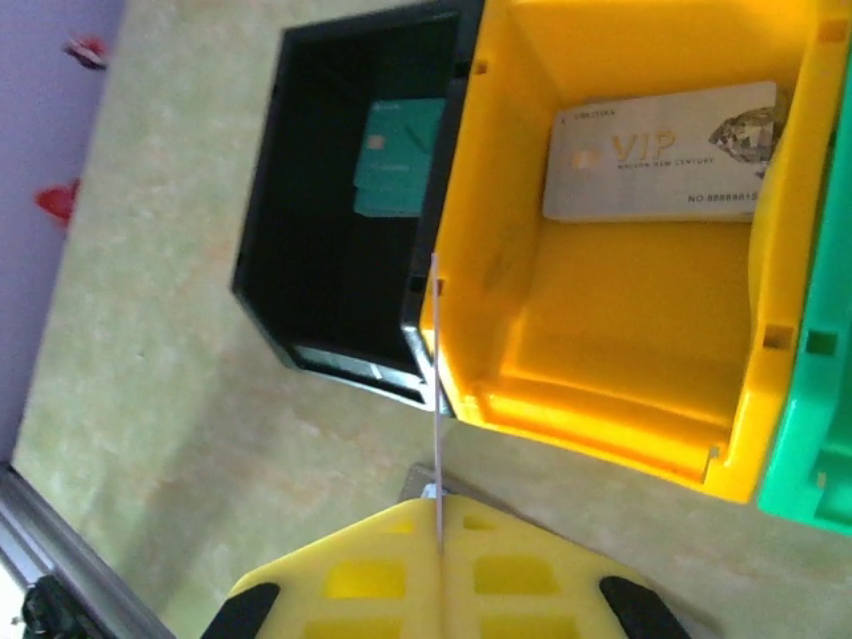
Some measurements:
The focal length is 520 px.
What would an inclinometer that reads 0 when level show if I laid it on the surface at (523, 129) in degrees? 87°
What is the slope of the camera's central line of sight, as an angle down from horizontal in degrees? 58°
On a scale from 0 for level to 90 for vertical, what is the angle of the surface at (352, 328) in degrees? 8°
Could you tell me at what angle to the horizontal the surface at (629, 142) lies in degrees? 2°
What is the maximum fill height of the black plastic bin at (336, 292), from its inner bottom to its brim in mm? 76 mm
